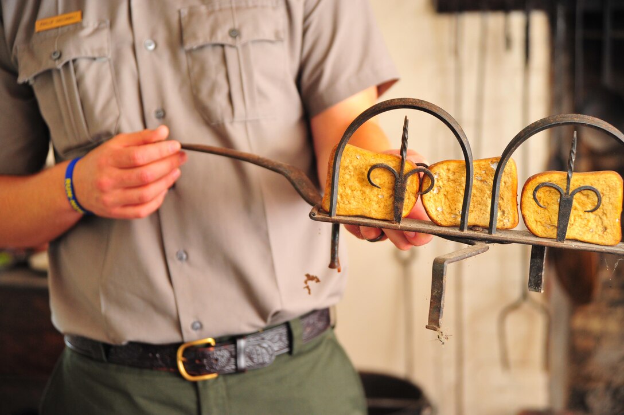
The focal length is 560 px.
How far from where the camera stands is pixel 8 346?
6.31ft

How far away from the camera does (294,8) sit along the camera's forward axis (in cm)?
92

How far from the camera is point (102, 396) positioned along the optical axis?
0.93m

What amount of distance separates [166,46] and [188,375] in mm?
536

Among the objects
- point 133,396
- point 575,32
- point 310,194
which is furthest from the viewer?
point 575,32

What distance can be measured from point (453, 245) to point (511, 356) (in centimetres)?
44

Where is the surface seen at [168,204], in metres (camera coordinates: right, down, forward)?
(-0.23, 0.00, 0.92)

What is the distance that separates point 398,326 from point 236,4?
1.47 m

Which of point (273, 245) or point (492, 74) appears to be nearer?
point (273, 245)

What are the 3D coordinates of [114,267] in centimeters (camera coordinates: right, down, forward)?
(-32, 10, 91)

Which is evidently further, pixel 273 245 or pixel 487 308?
pixel 487 308

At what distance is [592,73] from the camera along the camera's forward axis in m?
1.93

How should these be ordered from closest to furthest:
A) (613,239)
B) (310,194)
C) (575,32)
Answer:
(613,239), (310,194), (575,32)

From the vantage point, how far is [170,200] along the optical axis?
0.92 metres

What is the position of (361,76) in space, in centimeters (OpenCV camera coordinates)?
(8, -22, 94)

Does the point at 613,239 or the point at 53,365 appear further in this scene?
the point at 53,365

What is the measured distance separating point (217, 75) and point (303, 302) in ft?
1.31

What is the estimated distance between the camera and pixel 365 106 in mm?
955

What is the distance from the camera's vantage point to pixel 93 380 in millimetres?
936

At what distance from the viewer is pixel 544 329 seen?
1.97 meters

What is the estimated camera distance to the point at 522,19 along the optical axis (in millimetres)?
1878

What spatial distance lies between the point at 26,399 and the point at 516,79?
2020mm

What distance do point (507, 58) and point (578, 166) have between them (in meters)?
0.44
